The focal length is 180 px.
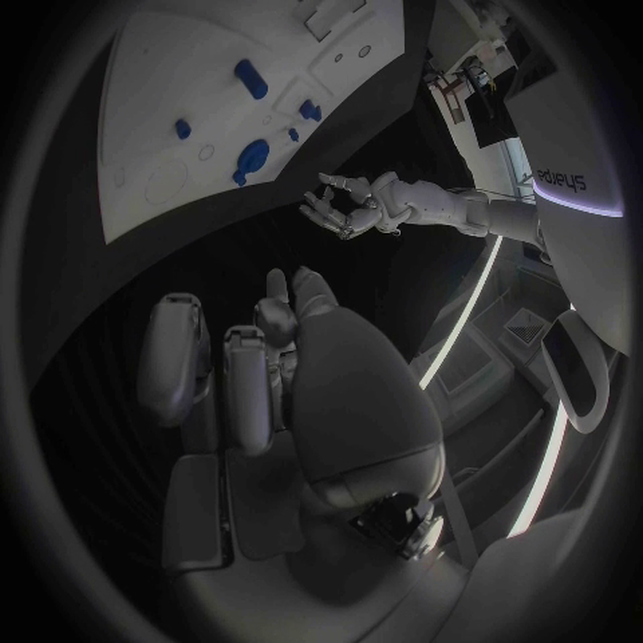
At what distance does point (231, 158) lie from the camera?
0.219m

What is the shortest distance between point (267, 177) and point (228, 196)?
0.349 ft

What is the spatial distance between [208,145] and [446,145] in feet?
4.884

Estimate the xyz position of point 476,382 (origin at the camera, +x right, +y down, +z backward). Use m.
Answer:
(2.034, 0.633, -1.723)

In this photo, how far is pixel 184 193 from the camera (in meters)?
0.198

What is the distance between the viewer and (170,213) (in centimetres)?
20.6

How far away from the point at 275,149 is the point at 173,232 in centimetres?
22.8

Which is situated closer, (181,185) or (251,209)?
(181,185)

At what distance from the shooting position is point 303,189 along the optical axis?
63.3cm

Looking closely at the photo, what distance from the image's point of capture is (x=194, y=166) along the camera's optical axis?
6.87 inches

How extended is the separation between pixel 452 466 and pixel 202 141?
2.580 meters

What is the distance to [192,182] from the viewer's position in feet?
0.640

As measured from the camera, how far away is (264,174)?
0.343m

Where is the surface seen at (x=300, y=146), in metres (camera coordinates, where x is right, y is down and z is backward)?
(-0.037, -0.316, -0.334)

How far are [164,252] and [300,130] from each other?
32.8cm

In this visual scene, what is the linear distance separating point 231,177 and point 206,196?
0.051 m

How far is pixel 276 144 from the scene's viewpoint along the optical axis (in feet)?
0.882

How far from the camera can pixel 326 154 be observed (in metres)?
0.462

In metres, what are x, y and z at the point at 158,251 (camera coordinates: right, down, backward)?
(-0.293, -0.103, -0.246)
